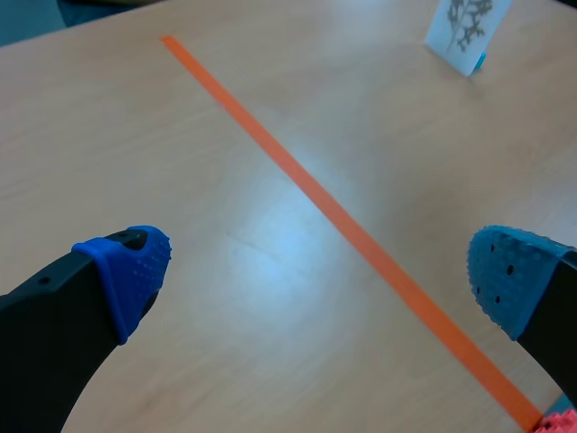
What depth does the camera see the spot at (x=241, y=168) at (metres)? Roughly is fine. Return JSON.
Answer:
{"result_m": 0.39}
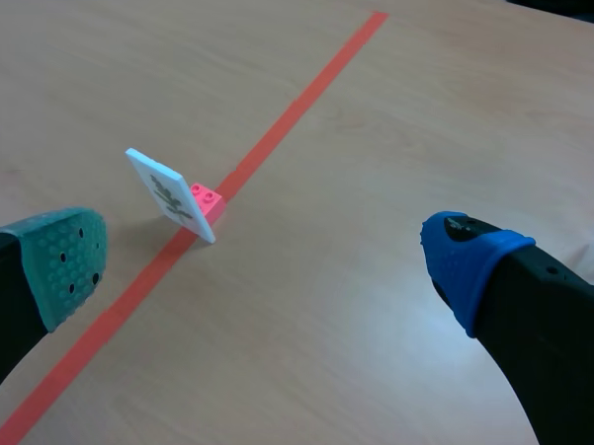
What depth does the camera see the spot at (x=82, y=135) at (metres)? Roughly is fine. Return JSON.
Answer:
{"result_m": 0.43}
